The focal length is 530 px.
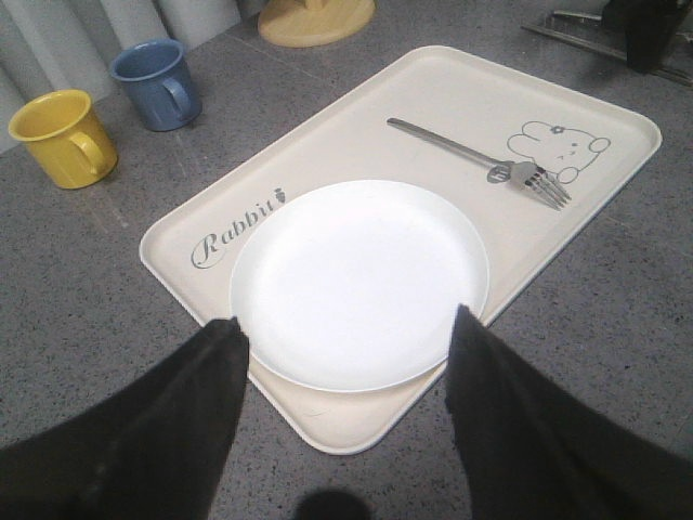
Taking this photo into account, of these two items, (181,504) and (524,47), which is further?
(524,47)

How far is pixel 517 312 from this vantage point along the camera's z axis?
35.9 centimetres

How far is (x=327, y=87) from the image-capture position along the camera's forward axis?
0.574 m

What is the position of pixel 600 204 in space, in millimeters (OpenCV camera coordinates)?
(188, -24, 398)

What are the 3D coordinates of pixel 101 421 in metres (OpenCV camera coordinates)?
(-0.035, 0.026, 0.076)

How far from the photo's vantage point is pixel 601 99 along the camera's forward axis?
0.491 metres

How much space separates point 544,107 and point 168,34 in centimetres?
46.7

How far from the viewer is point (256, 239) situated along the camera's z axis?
16.17 inches

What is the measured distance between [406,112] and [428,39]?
0.140 metres

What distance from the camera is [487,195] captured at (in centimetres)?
43.1

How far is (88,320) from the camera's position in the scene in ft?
1.344

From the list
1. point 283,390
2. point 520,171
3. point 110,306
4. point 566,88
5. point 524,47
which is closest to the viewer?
point 283,390

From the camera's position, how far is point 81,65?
599 millimetres

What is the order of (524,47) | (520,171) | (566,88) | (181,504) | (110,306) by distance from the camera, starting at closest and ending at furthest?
(181,504) → (110,306) → (520,171) → (566,88) → (524,47)

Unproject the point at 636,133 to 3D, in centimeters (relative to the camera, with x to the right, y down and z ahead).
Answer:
(24.3, -8.6, 45.1)

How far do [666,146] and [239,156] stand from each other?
1.228ft

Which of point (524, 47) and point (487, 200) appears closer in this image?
point (487, 200)

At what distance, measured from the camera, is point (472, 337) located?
11.1 cm

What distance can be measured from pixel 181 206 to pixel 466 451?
1.301 ft

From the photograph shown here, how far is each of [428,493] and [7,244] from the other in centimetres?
42.0

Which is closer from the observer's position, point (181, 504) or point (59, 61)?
point (181, 504)

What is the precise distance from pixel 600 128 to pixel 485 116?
9.8 centimetres

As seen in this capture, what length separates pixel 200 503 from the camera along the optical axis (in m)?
0.097
